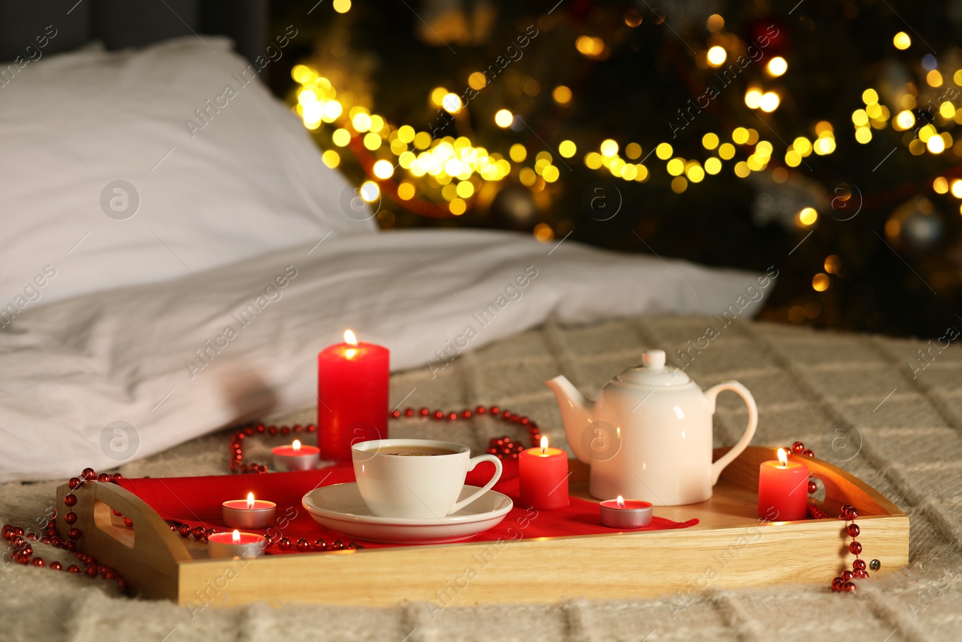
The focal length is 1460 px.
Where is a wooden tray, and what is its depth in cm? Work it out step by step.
Position in the image: (514, 562)
Opposite edges: (64, 533), (906, 539)
Apparent size = √((906 − 64)² + (539 − 533)²) = 842 px
Real size ≈ 56.1 cm
Distance = focal length × real size ÷ apparent size = 1460 × 56.1 ÷ 842 = 97.3 cm
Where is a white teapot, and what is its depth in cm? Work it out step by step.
Position in the image: (649, 433)
Opposite edges: (564, 422), (747, 444)
Apparent size = √((747 − 564)² + (444 − 422)²) = 184 px
Real size ≈ 14.1 cm
Distance = focal length × real size ÷ apparent size = 1460 × 14.1 ÷ 184 = 111.9 cm
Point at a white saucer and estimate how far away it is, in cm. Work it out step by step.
Position in the image: (403, 529)
Opposite edges: (305, 508), (503, 518)
Apparent size = √((503 − 305)² + (518 − 508)²) = 198 px
Real size ≈ 13.4 cm
Distance = focal length × real size ÷ apparent size = 1460 × 13.4 ÷ 198 = 98.8 cm
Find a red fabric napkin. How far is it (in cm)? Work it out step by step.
Position in the image: (302, 523)
Opposite edges: (124, 484), (697, 523)
Apparent size = √((697 − 124)² + (523 − 484)²) = 574 px
Real size ≈ 42.8 cm
Distance = focal length × real size ÷ apparent size = 1460 × 42.8 ÷ 574 = 108.9 cm
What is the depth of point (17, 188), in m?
1.464
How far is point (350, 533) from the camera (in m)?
0.995
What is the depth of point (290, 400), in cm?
134.8
